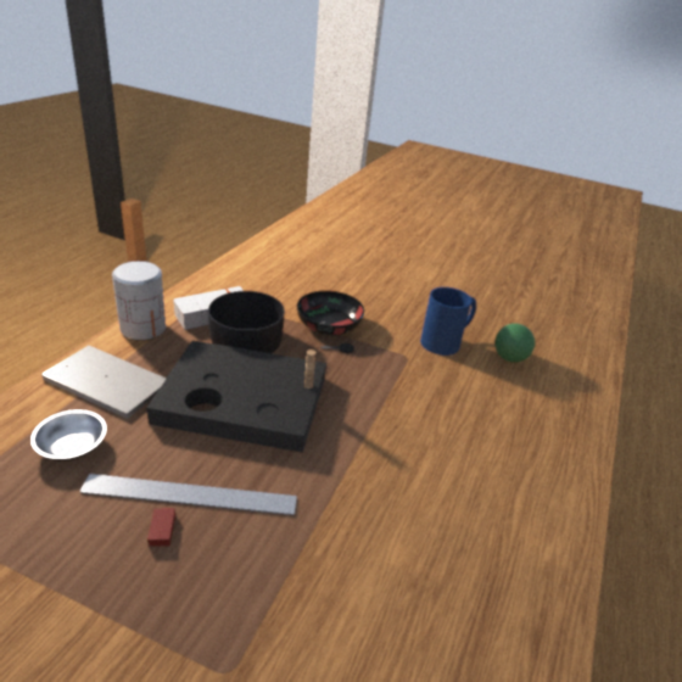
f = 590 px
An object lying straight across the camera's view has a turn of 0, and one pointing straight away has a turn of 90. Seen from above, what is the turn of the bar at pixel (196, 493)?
3 degrees

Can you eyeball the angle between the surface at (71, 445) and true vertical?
90 degrees

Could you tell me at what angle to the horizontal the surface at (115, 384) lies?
0 degrees

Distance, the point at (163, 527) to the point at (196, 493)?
64 mm

